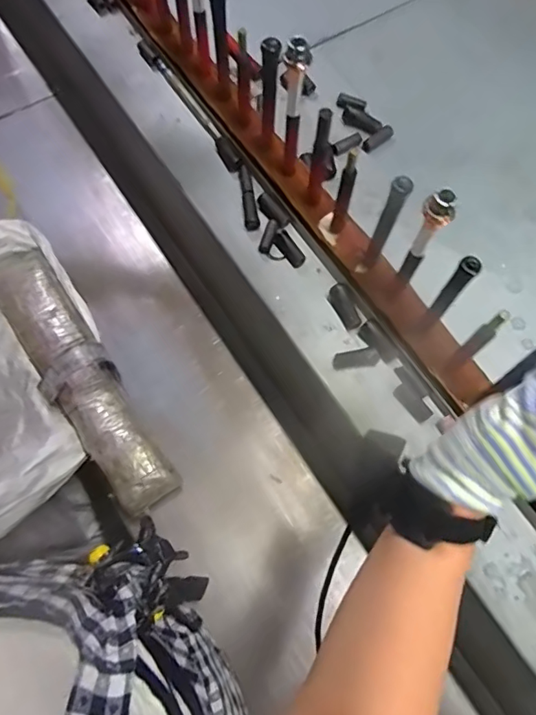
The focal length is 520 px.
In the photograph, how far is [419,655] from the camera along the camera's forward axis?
12.97 inches

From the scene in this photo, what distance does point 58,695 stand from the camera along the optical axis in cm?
22.5

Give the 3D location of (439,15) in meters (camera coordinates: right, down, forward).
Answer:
(0.267, -0.530, 0.803)

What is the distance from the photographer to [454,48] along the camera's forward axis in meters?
0.771

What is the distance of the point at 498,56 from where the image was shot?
765 mm

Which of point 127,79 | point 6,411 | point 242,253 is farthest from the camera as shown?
point 6,411

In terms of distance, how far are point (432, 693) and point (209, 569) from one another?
396mm

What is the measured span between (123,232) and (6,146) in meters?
0.318

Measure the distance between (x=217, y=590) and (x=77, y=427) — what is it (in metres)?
0.280

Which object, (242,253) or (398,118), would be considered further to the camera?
(398,118)

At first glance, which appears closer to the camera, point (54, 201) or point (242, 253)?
point (242, 253)

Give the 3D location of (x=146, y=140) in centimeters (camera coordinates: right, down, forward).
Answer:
(-17.2, -30.9, 73.5)

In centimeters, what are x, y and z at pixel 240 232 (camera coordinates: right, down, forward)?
(-3.5, -15.8, 65.4)

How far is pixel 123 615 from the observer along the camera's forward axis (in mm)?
285

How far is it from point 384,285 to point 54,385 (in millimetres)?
456

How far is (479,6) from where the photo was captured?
2.681ft

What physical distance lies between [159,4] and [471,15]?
0.477 meters

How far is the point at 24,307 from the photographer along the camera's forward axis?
76.1 cm

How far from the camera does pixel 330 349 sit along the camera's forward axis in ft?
1.954

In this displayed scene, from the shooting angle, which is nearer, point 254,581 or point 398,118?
point 254,581

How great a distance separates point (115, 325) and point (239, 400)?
0.801ft

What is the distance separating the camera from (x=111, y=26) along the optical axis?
81.2 centimetres

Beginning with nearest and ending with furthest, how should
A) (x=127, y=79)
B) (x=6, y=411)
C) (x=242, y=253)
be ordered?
(x=242, y=253), (x=127, y=79), (x=6, y=411)
